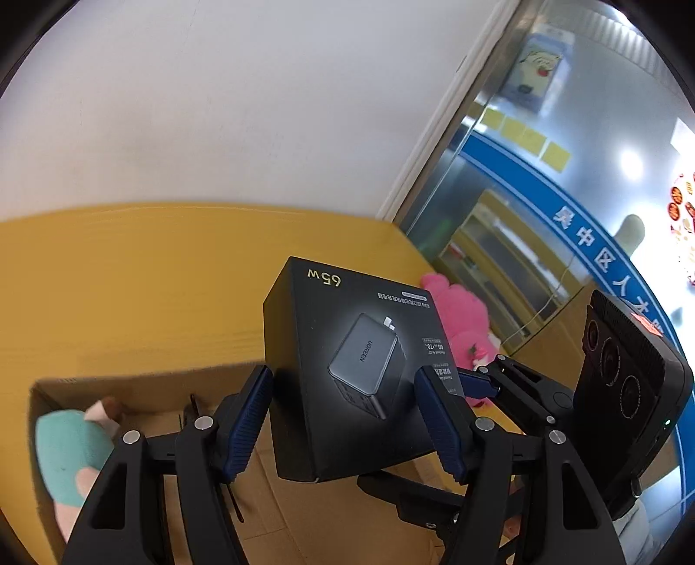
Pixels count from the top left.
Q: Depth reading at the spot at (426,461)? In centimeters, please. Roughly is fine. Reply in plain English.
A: The range from the camera to the spot at (426,461) is 28 centimeters.
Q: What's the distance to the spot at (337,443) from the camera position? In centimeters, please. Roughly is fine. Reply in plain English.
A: The range from the camera to the spot at (337,443) is 9 centimeters.
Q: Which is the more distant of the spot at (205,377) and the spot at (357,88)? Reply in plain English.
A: Between the spot at (205,377) and the spot at (357,88), the greater distance from the camera belongs to the spot at (357,88).
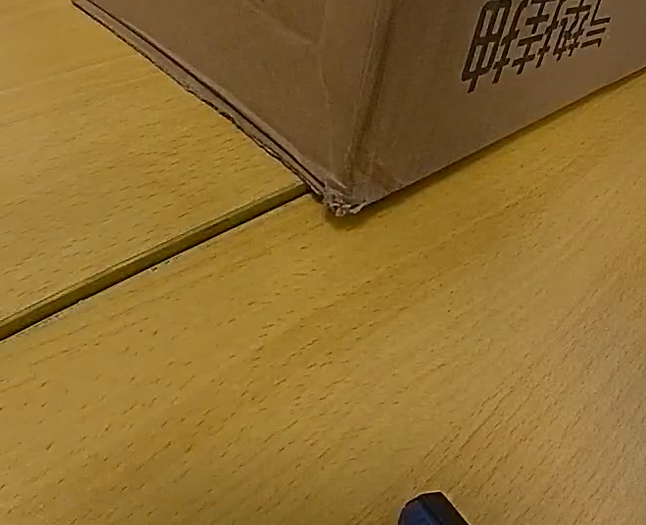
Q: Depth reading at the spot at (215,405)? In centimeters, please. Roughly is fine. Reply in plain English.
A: The range from the camera to the spot at (215,405) is 13 centimeters.
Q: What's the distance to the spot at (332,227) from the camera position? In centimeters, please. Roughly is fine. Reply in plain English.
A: The range from the camera to the spot at (332,227) is 17 centimeters.
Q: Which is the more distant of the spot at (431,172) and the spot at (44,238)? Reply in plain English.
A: Between the spot at (431,172) and the spot at (44,238), the greater distance from the camera belongs to the spot at (431,172).
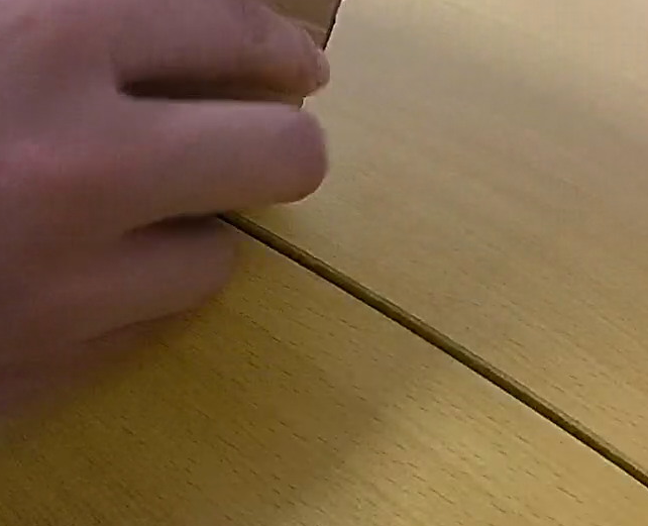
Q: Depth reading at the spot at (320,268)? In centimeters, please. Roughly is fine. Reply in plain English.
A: The range from the camera to the spot at (320,268) is 18 centimeters.
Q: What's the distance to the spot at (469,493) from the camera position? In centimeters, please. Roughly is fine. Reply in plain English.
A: The range from the camera to the spot at (469,493) is 13 centimeters.
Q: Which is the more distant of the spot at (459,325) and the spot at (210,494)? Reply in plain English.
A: Between the spot at (459,325) and the spot at (210,494), the greater distance from the camera belongs to the spot at (459,325).
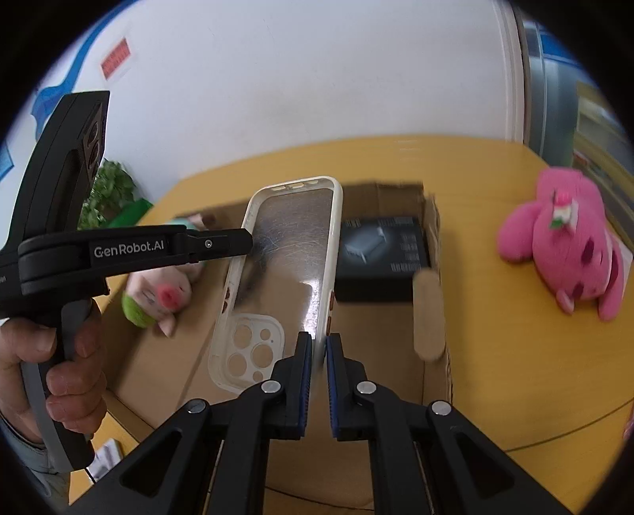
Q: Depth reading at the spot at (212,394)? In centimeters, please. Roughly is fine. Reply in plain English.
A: The range from the camera to the spot at (212,394) is 23 centimeters.
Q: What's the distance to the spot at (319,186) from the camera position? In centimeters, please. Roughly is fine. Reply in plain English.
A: The range from the camera to the spot at (319,186) is 17 centimeters.
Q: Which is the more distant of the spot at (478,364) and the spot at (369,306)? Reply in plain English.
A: Between the spot at (478,364) and the spot at (369,306), the greater distance from the camera belongs to the spot at (369,306).
